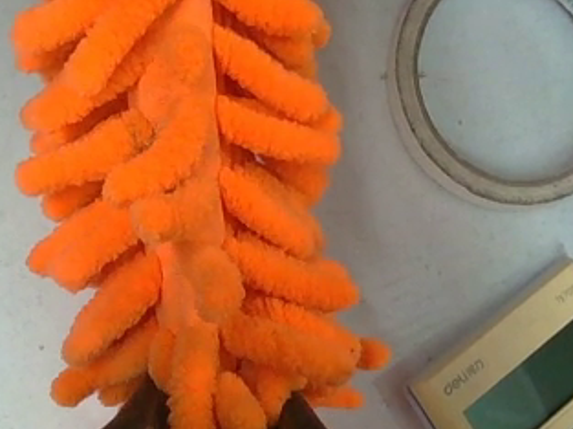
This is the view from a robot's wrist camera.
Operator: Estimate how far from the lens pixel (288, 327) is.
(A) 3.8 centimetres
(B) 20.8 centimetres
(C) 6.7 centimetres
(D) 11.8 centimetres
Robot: D
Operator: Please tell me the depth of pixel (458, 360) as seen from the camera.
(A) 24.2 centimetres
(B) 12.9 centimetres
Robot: A
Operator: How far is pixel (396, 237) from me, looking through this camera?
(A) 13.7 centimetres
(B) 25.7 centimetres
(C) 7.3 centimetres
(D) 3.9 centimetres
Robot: B
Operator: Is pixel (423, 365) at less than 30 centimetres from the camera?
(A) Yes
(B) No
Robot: A
